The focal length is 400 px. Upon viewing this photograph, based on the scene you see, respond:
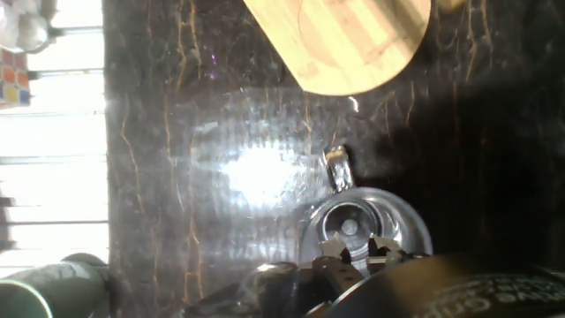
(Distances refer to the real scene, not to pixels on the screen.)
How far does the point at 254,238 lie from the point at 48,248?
0.722ft

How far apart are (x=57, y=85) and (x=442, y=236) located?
42.8 cm

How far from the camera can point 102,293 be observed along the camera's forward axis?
1.360 feet

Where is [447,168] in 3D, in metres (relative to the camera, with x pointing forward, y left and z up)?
(0.401, -0.159, -0.007)

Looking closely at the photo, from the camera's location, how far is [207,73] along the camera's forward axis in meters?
0.414

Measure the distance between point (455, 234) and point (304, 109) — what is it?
0.197m

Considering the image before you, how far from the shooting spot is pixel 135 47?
16.49 inches

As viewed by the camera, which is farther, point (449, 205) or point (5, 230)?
point (5, 230)

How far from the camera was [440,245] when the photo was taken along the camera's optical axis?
1.318ft

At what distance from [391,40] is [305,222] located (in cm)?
20.0

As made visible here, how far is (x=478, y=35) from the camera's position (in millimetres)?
399

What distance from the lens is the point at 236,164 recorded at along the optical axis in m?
0.412

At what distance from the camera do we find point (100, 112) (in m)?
0.422

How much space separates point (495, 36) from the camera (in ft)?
1.306

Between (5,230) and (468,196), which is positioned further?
(5,230)

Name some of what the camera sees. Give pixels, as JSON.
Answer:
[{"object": "cup", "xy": [363, 224]}]

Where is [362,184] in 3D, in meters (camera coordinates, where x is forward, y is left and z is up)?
(0.406, -0.075, -0.023)
